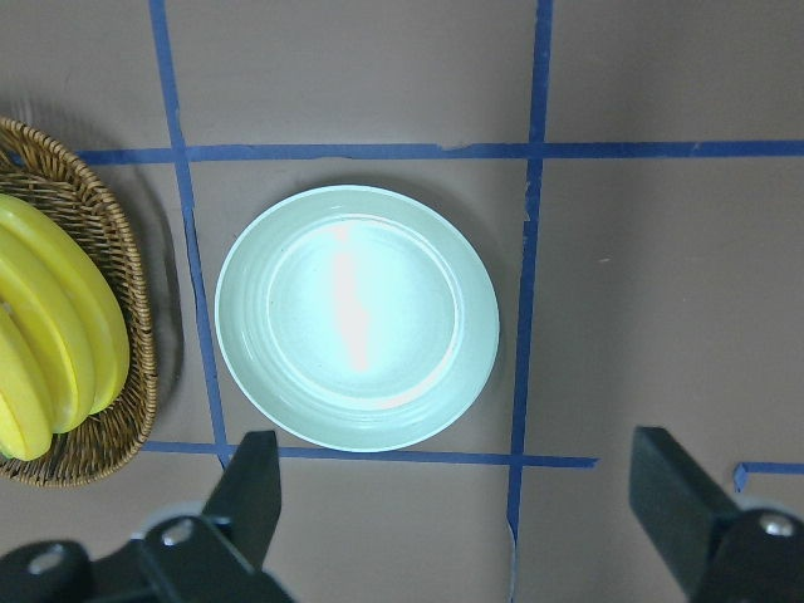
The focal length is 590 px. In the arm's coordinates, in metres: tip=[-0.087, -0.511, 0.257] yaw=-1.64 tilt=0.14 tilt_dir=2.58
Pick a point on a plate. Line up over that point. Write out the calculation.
Plate: at (358, 320)
Spot straight below the gripper: (461, 242)
Error right in the image ~ -0.073 m
Error up in the image ~ -0.062 m
Image right, in the arm's axes = (cos(yaw), sin(yaw)) = (cos(-1.64), sin(-1.64)) = (-0.069, -0.998)
Image up, in the arm's axes = (-sin(yaw), cos(yaw)) = (0.998, -0.069)
Move = error right * image right + error up * image up = -0.073 * (-0.069, -0.998) + (-0.062) * (0.998, -0.069) = (-0.057, 0.077) m
Target = tip + move = (-0.087, -0.511) + (-0.057, 0.077) = (-0.144, -0.434) m
Length of the move = sqrt((-0.057)**2 + 0.077**2) = 0.096 m
Already lined up (within 0.02 m)? 0.096 >= 0.02, so no
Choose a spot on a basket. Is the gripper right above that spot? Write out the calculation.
Basket: at (40, 172)
Spot straight below the gripper: (461, 242)
Error right in the image ~ -0.286 m
Error up in the image ~ 0.046 m
Image right, in the arm's axes = (cos(yaw), sin(yaw)) = (cos(-1.64), sin(-1.64)) = (-0.069, -0.998)
Image up, in the arm's axes = (-sin(yaw), cos(yaw)) = (0.998, -0.069)
Move = error right * image right + error up * image up = -0.286 * (-0.069, -0.998) + 0.046 * (0.998, -0.069) = (0.066, 0.282) m
Target = tip + move = (-0.087, -0.511) + (0.066, 0.282) = (-0.021, -0.229) m
Length of the move = sqrt(0.066**2 + 0.282**2) = 0.290 m
Lined up (within 0.02 m)? 0.290 >= 0.02, so no
